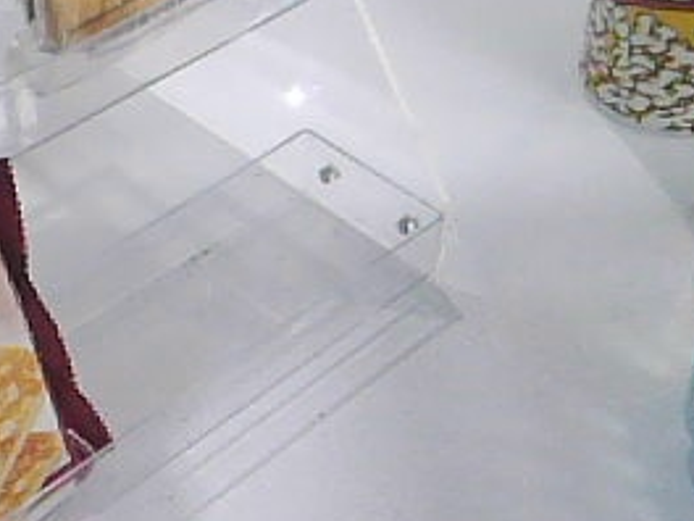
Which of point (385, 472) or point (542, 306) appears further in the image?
point (542, 306)

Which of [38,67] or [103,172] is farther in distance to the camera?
[103,172]

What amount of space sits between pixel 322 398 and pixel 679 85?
0.233 meters

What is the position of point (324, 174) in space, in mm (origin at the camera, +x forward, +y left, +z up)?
(589, 10, 38)

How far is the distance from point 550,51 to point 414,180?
0.126 meters

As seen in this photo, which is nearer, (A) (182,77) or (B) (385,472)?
(B) (385,472)

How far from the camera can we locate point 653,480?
479mm

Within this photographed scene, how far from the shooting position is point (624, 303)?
544 mm

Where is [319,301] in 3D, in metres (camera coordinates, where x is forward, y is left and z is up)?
(0.532, 0.011, -0.017)

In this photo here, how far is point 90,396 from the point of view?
19.08 inches

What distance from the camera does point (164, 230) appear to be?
557 mm

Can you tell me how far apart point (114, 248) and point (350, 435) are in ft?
0.453

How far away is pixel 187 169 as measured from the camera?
23.12 inches

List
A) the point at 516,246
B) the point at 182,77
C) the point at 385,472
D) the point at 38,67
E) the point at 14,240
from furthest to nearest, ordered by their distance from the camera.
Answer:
the point at 182,77, the point at 516,246, the point at 385,472, the point at 38,67, the point at 14,240

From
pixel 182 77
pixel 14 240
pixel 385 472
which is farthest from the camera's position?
pixel 182 77

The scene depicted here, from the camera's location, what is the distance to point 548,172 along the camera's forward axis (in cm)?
60.3

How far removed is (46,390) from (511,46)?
35.0 centimetres

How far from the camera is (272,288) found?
53.5 centimetres

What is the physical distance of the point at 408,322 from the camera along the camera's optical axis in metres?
0.528

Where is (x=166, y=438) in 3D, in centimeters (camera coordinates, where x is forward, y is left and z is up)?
(47.3, 6.7, -6.6)

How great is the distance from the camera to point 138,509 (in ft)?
1.472

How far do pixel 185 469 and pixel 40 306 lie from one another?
92 mm

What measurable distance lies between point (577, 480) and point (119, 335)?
0.183 metres
